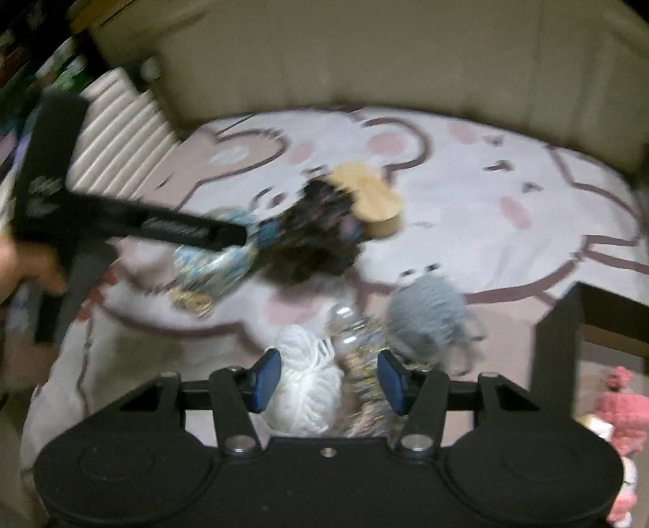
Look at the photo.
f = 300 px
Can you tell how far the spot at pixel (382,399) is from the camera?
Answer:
approx. 0.164 m
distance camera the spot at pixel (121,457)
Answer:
approx. 0.042 m
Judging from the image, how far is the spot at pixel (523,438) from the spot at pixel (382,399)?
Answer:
approx. 0.120 m
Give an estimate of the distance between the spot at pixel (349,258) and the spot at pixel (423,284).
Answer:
approx. 0.068 m
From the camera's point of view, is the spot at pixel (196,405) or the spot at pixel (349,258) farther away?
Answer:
the spot at pixel (349,258)
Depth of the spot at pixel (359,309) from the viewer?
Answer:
approx. 0.232 m
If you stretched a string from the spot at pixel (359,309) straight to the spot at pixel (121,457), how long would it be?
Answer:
approx. 0.202 m
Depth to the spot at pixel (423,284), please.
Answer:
approx. 0.176 m
